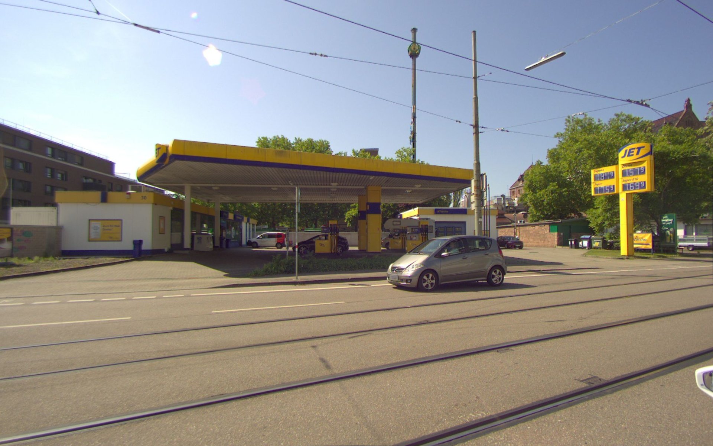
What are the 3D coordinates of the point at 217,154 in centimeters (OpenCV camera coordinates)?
(-661, -321, 1711)

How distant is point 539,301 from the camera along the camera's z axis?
27.4ft

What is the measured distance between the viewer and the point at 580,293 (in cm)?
944

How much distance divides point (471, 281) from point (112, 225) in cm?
2006

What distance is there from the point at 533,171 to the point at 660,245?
21.1m

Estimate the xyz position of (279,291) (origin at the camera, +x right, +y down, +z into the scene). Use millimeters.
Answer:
(-2279, 1808, 10452)

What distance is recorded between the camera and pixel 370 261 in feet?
57.4

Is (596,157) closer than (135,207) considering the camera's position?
No

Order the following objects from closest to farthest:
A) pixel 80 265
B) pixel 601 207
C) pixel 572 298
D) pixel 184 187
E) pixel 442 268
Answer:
1. pixel 572 298
2. pixel 442 268
3. pixel 80 265
4. pixel 184 187
5. pixel 601 207

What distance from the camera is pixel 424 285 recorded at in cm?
1150

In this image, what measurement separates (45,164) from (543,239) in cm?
7879

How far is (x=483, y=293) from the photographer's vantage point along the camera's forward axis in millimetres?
9634

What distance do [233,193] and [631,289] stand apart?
29.2 metres

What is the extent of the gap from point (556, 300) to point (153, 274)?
14067 mm

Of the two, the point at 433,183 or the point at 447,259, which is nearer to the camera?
the point at 447,259

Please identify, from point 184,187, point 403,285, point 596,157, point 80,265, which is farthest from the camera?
point 596,157

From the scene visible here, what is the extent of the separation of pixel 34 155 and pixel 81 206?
53259 mm

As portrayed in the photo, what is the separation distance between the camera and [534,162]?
56.1m

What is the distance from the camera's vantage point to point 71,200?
68.3 ft

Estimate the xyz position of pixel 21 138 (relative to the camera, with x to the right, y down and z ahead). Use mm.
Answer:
(-52355, -13047, 56743)

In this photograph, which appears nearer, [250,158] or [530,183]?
[250,158]

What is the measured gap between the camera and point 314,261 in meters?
16.8

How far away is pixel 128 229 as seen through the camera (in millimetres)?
21069
